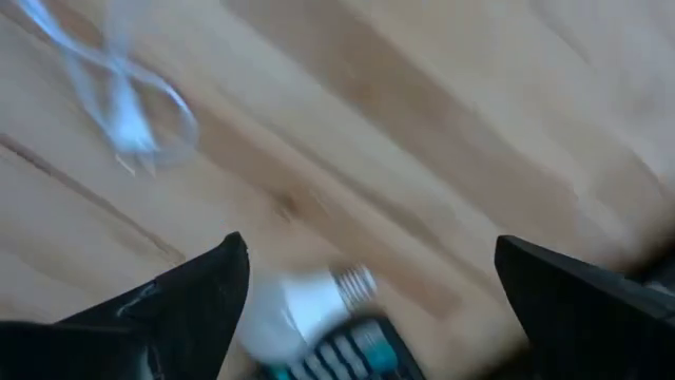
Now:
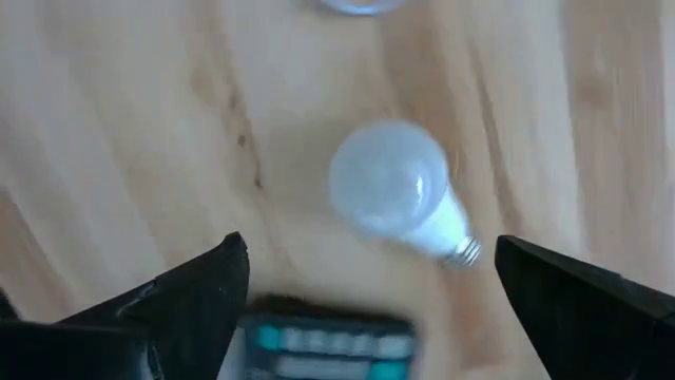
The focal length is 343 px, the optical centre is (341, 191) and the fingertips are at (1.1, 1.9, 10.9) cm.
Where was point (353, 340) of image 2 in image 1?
[337, 347]
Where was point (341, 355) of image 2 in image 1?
[338, 362]
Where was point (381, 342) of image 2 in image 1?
[356, 338]
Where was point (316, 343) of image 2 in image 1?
[315, 366]
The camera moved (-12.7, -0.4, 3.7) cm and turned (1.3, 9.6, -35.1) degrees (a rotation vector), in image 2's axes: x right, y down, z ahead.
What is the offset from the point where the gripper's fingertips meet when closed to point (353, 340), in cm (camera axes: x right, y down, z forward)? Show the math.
Match in image 1: (337, 347)
Lens distortion: small
Without the rotation = (337, 347) rotated by (-1.3, -9.6, 35.1) degrees = (185, 312)
Shift in x = 185 − 353 = -168 px
Pixels from centre = 185 − 341 = -156 px
Depth = (focal length × move right − pixels from centre × move ahead) / shift = (343 × (-12.7) − (-156) × 3.7) / (-168) = (-4356.1 − (-577.2)) / (-168) = -3778.9 / (-168) = 22.5 cm
Right of the camera = (x − centre x) × depth / focal length = (353 − 341) × 22.5 / 343 = 0.8 cm
Down from the camera = (y − centre y) × depth / focal length = (340 − 191) × 22.5 / 343 = 9.8 cm
From the fingertips = (right, down, depth) − fingertips = (0.8, 9.8, 22.5) − (1.1, 1.9, 10.9) = (-0.3, 7.9, 11.6) cm
Would closing now pinch that exact spot? no
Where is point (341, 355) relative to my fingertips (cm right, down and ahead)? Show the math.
Match in image 1: (338, 362)
Lens distortion: small
Without the rotation = (338, 362) rotated by (-1.3, -9.6, 35.1) degrees = (177, 326)
Shift in x = 177 − 341 = -164 px
Pixels from centre = 177 − 341 = -164 px
Depth = (focal length × move right − pixels from centre × move ahead) / shift = (343 × (-12.7) − (-164) × 3.7) / (-164) = (-4356.1 − (-606.8)) / (-164) = -3749.3 / (-164) = 22.9 cm
Right of the camera = (x − centre x) × depth / focal length = (341 − 341) × 22.9 / 343 = 0.0 cm
Down from the camera = (y − centre y) × depth / focal length = (355 − 191) × 22.9 / 343 = 10.9 cm
From the fingertips = (right, down, depth) − fingertips = (0.0, 10.9, 22.9) − (1.1, 1.9, 10.9) = (-1.1, 9.0, 12.0) cm
Would closing now pinch that exact spot? no
